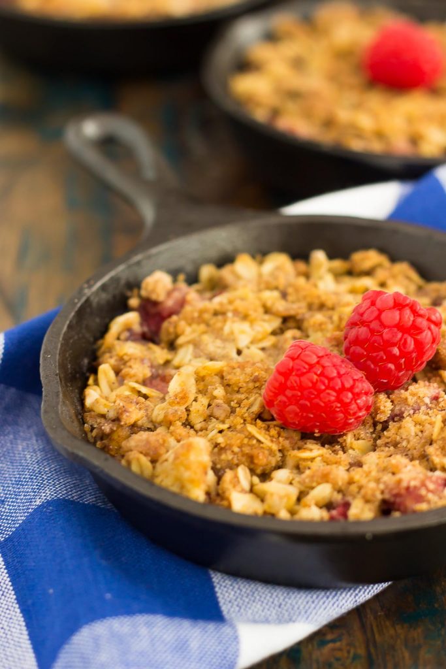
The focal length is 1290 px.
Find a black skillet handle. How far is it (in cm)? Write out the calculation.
Location: (149, 181)
Endpoints: (72, 121), (202, 228)
Apparent span = √((202 − 72)² + (228 − 121)²) = 168 px
Actual span ≈ 5.1 cm
Depth = focal length × actual span / apparent span = 1290 × 5.1 / 168 = 39.2 cm
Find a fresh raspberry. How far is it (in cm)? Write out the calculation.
Location: (317, 391)
Endpoints: (271, 376), (370, 408)
Apparent span = √((370 − 271)² + (408 − 376)²) = 104 px
Actual span ≈ 2.4 cm
Depth = focal length × actual span / apparent span = 1290 × 2.4 / 104 = 29.8 cm
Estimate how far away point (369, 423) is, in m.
0.303
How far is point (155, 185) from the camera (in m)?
0.382
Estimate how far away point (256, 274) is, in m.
0.354
